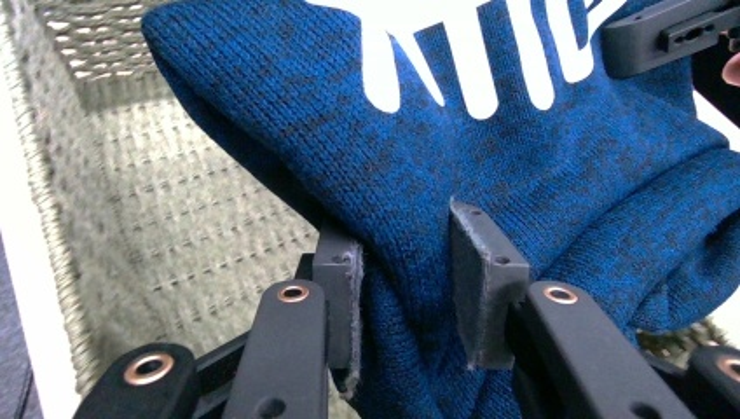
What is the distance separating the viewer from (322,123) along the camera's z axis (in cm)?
7.8

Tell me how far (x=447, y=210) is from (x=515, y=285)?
0.104ft

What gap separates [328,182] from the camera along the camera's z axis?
0.264 feet

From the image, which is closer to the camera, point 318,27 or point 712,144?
point 318,27

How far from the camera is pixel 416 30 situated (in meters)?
0.104

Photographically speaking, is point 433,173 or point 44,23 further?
point 44,23

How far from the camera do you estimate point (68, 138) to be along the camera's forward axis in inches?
8.00

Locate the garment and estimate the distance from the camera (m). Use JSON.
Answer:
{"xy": [487, 138], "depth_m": 0.126}

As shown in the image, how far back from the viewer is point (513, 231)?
11.4 centimetres

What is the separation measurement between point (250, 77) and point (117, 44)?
298 millimetres

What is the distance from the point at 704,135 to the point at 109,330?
0.275m

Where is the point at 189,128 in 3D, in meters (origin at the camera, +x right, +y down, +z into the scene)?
(-0.149, -0.067, 0.311)

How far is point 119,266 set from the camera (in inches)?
8.09

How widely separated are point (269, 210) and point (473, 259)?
0.769 ft

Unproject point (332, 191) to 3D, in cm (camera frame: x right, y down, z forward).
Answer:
(-0.8, -0.4, 8.1)

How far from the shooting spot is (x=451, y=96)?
11.7 cm

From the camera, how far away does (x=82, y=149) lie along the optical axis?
229 mm
